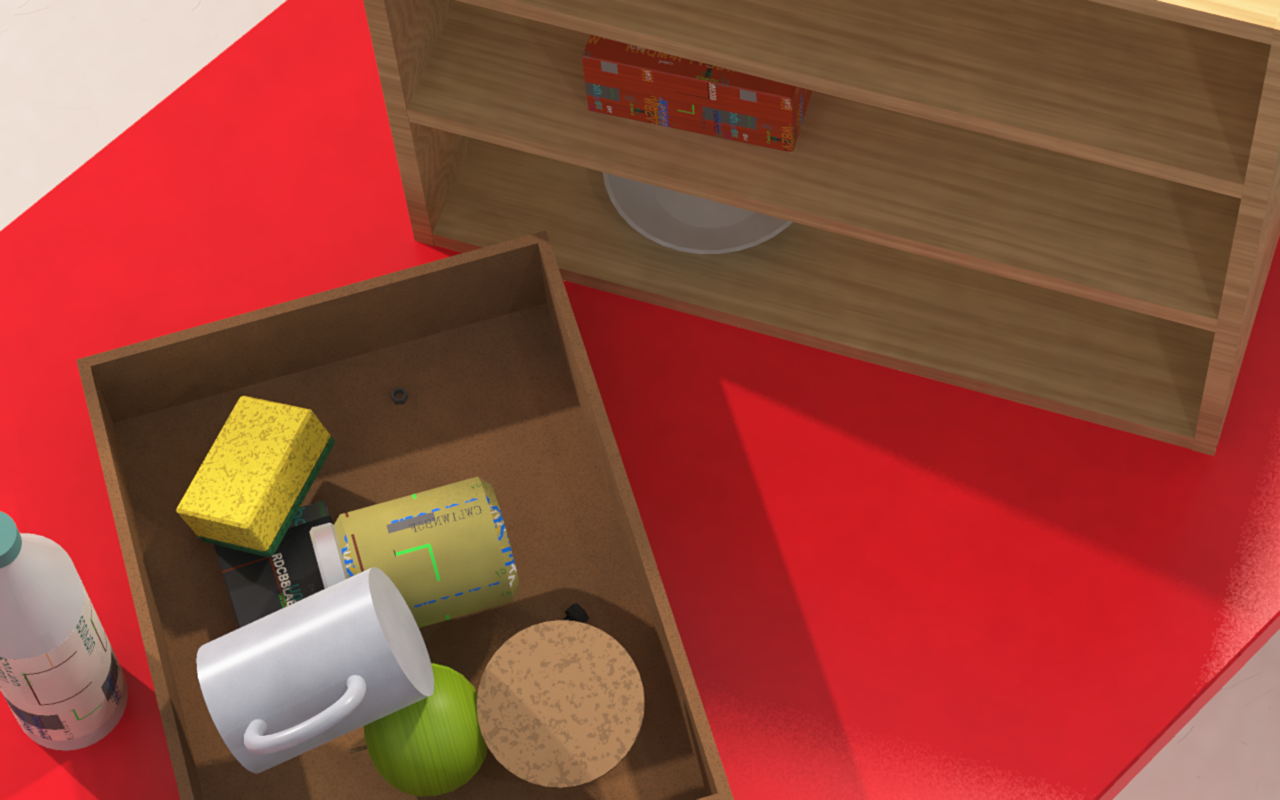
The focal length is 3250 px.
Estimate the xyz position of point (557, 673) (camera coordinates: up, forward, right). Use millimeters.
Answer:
(-158, 1876, -48)

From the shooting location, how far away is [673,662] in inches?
74.19

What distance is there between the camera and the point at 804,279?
6.778 ft

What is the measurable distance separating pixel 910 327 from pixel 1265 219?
309 mm

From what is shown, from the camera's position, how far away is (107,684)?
6.291 ft

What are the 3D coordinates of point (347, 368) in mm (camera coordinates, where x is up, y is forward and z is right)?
(20, 2065, -186)

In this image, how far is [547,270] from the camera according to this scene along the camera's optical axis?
200.8cm

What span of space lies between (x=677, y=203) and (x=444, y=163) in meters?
0.15

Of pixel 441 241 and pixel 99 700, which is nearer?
pixel 99 700

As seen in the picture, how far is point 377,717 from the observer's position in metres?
1.84

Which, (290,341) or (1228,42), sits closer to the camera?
(1228,42)

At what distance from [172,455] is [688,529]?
32.9cm

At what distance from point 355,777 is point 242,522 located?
165mm

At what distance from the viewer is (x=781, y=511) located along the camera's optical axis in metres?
2.00

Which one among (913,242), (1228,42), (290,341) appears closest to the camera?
(1228,42)

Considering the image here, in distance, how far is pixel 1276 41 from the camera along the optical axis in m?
1.63

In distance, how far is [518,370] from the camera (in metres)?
2.06
